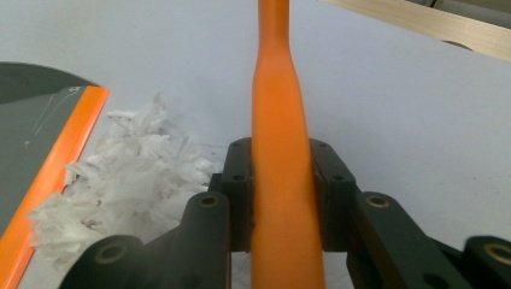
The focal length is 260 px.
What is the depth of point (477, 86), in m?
0.216
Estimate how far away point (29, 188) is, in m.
0.170
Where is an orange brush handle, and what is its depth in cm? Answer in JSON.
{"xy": [286, 242], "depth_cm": 7.6}
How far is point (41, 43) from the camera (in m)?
0.262
